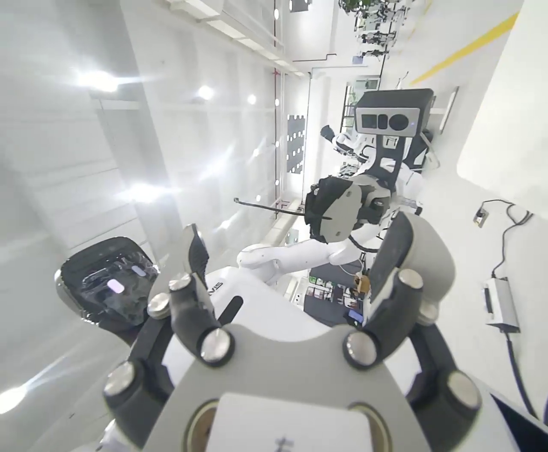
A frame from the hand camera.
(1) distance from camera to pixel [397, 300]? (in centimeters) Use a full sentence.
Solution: Pixel [397, 300] appears at a camera distance of 6.9 centimeters.
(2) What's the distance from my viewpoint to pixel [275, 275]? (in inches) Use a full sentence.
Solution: The camera sees pixel [275, 275] at a depth of 23.6 inches.
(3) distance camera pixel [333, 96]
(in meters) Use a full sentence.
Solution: Looking through the camera, pixel [333, 96] is about 7.320 meters away.
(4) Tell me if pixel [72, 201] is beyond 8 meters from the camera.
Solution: no
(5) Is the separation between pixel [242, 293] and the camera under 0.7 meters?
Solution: yes
